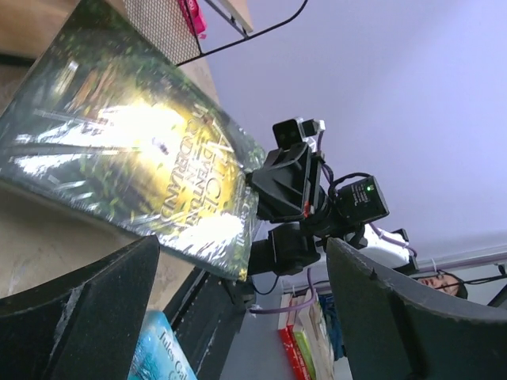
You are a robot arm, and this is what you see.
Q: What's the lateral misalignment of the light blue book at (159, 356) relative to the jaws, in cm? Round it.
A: 8 to the left
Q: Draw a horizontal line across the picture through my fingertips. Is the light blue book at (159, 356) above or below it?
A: below
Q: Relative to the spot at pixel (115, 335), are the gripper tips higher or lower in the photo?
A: higher
